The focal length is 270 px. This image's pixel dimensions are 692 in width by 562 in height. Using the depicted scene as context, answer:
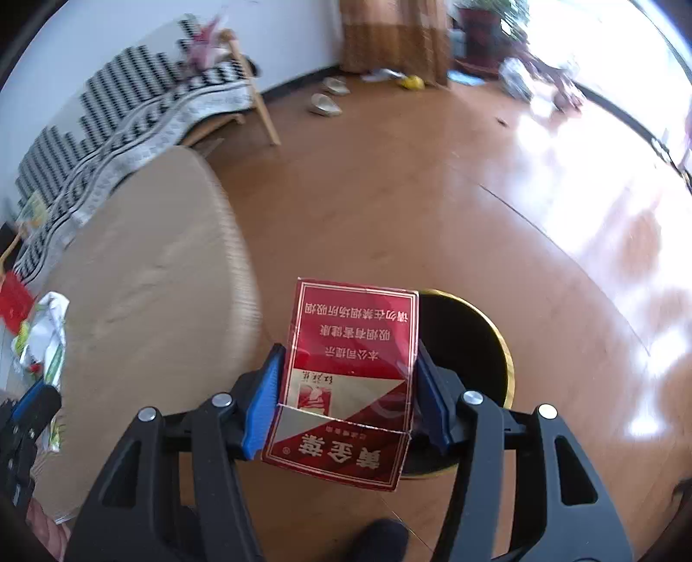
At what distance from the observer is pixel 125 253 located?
233mm

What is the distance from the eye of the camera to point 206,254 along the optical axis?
0.642 feet

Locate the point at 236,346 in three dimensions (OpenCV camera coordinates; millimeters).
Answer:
(-70, 40, 153)

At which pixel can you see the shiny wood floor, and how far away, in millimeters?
(433, 195), 774 millimeters

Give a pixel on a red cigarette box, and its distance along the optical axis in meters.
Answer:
(353,359), 0.102 meters

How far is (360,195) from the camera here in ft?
2.70

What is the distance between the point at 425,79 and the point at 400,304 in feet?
5.71

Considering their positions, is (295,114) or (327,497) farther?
(295,114)

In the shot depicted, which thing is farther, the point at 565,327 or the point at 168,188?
the point at 565,327

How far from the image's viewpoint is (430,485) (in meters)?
0.40

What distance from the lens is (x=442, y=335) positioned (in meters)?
0.41

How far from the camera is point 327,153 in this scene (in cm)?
98.6

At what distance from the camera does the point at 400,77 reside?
139.3 cm

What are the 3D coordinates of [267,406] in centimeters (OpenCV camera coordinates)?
(-2.8, 4.3, 8.2)

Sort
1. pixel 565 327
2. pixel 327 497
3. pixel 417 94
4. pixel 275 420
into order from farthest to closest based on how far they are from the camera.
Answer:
pixel 417 94 → pixel 565 327 → pixel 327 497 → pixel 275 420

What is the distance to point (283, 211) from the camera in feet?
2.79

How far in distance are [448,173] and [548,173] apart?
0.46 m

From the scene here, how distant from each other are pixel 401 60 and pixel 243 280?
6.357 feet

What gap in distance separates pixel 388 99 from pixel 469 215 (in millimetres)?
958
